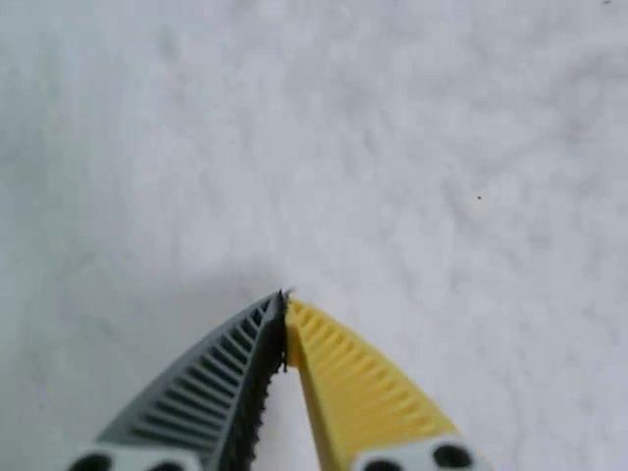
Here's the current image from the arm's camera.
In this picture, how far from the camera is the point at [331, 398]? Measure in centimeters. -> It's 9.0 centimeters away.
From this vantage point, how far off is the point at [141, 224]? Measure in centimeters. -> Close to 15.0 centimeters.
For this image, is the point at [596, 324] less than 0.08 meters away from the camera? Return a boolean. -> False
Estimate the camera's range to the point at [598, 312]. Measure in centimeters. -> 13.7 centimeters or so.
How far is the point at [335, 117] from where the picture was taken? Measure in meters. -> Approximately 0.151 meters.
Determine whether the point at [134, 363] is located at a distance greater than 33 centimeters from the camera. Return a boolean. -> False
